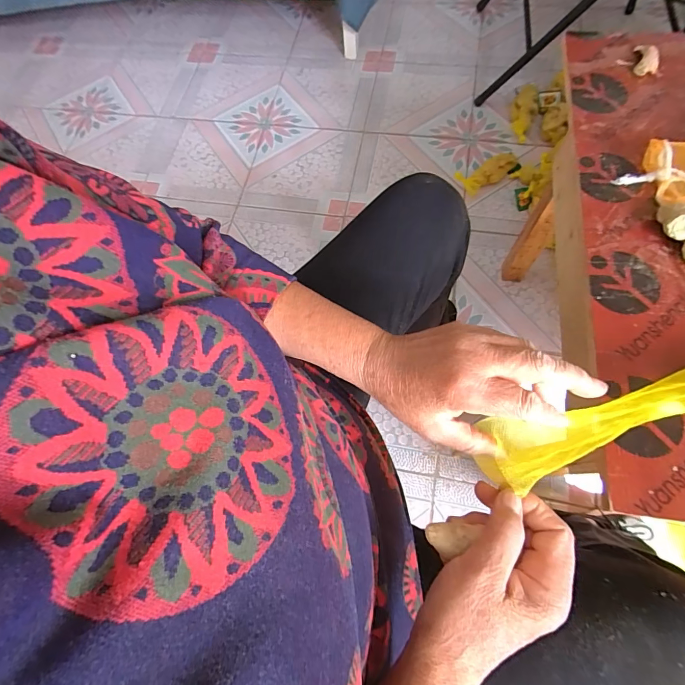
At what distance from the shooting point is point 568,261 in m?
0.557

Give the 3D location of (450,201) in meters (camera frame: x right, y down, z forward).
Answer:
(0.128, -0.167, 0.452)

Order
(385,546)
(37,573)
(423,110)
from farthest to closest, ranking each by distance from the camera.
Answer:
(423,110) → (385,546) → (37,573)

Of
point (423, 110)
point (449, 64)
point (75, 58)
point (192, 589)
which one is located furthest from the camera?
point (75, 58)

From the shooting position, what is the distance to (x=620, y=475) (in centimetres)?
32.6

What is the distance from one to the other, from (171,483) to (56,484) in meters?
0.038

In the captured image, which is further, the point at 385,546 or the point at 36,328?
the point at 385,546

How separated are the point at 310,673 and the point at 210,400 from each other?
11.5 centimetres

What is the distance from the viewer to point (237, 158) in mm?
1133

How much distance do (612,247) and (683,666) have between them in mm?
363

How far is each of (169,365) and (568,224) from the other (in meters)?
0.610

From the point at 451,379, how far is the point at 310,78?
4.428 feet

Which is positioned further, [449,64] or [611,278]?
[449,64]

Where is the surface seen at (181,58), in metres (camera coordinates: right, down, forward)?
(-0.571, -1.004, 1.349)

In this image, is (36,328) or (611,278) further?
(611,278)

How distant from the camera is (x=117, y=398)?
0.501ft

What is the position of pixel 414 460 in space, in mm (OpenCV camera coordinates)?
(153, 251, 809)

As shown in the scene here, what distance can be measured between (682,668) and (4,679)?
40.2 cm

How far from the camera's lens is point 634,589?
314mm

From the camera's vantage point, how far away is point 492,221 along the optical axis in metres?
1.015

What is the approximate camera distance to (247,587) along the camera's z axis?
15.0 centimetres

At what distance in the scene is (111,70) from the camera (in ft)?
4.469

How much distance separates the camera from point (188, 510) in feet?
0.479
